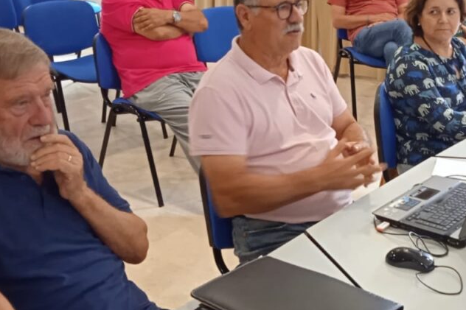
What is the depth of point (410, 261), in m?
1.32
